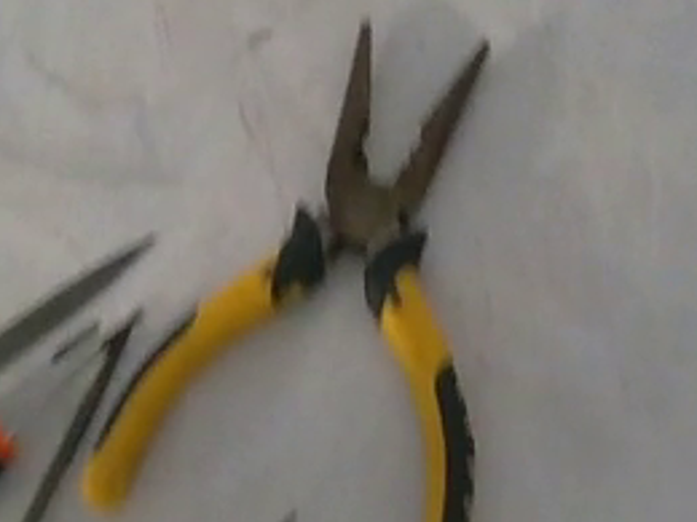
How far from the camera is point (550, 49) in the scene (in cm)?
30.2

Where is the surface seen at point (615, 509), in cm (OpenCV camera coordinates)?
(6.5, 6.1, 25.6)

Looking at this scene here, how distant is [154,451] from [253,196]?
0.252 ft

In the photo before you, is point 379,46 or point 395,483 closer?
point 395,483

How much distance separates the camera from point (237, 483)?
272 millimetres

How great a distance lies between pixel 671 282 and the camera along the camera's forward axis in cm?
27.4

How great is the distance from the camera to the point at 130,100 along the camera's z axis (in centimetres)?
31.9

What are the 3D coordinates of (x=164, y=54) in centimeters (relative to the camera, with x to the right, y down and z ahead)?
(-5.5, -6.1, 32.2)

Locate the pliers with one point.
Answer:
(379, 266)

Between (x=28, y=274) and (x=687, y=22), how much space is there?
19.8cm

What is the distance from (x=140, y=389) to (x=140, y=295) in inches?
1.32

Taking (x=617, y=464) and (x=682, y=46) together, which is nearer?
(x=617, y=464)

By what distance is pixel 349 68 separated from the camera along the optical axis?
310mm

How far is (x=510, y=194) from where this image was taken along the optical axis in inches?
11.38

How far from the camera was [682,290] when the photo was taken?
0.894 ft

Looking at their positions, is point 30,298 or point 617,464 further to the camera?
point 30,298

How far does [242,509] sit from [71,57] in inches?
5.92

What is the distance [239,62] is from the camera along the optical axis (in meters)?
0.317
